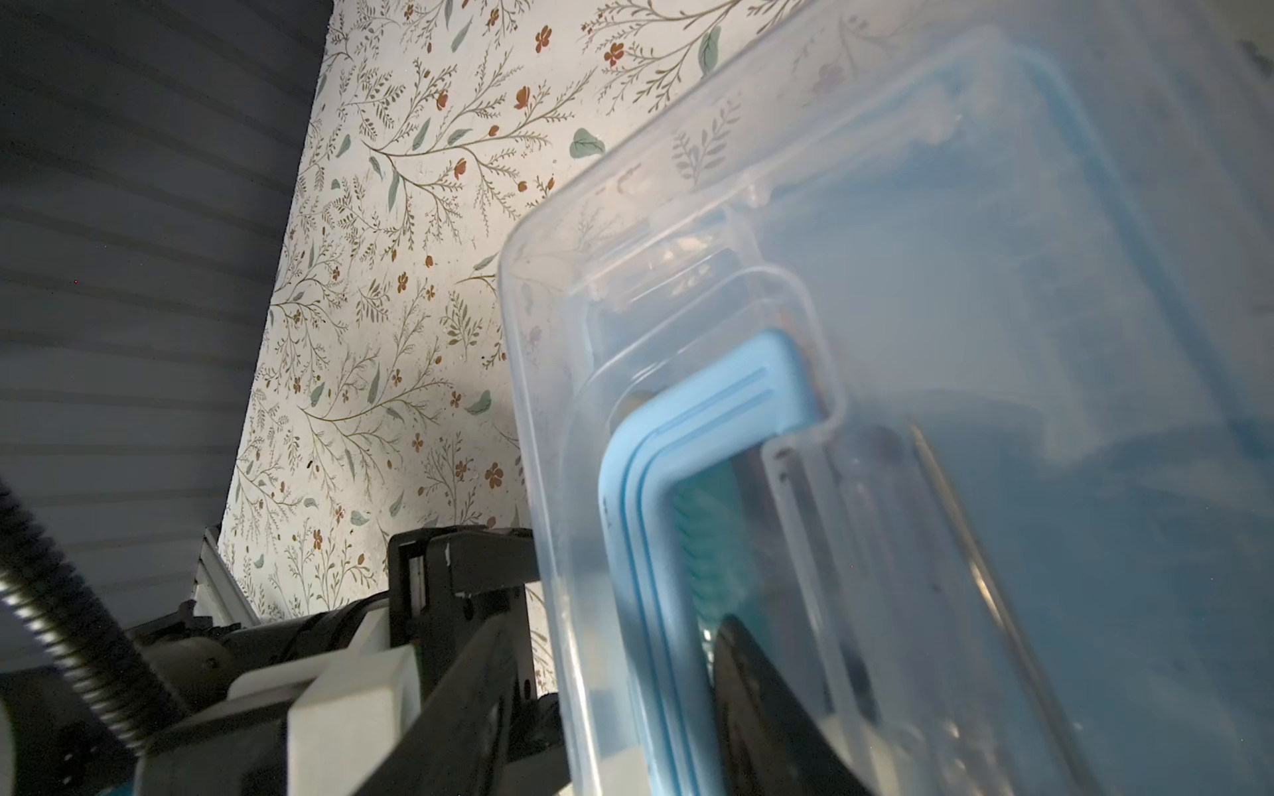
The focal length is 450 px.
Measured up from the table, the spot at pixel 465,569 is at 0.10 m.
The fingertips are 0.13 m off the table.
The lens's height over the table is 0.21 m.
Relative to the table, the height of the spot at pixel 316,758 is 0.17 m.
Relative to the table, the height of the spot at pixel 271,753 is 0.17 m.
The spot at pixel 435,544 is 0.11 m above the table.
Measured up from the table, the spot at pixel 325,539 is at 0.00 m.
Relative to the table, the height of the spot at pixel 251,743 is 0.17 m.
